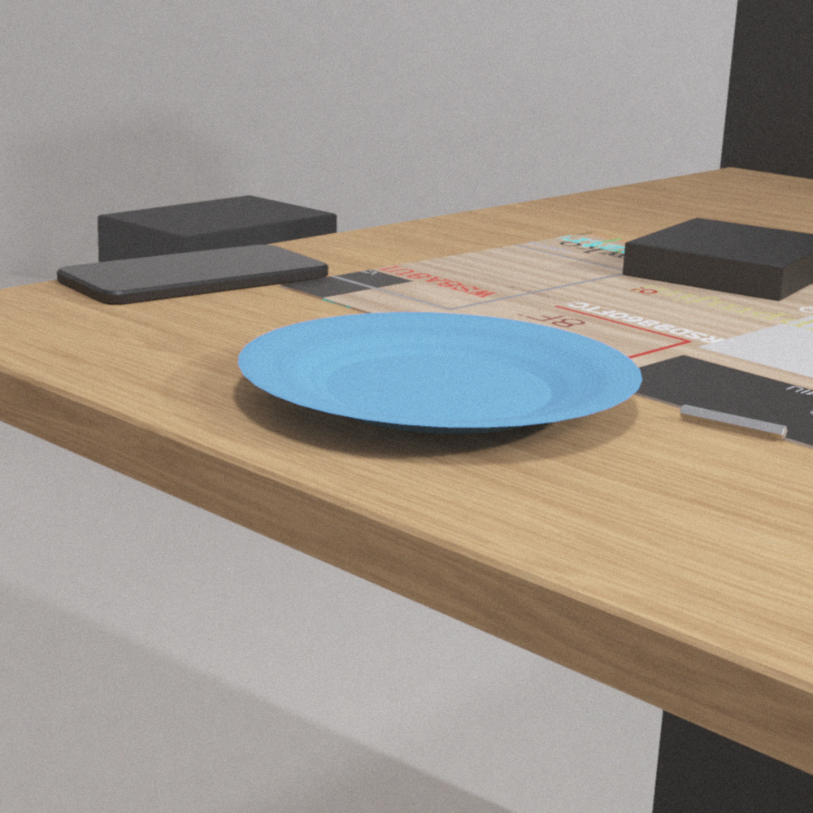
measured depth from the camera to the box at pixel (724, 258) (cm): 88
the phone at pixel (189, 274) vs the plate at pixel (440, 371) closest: plate
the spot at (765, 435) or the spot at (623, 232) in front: spot at (765, 435)
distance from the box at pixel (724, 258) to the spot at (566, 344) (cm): 22
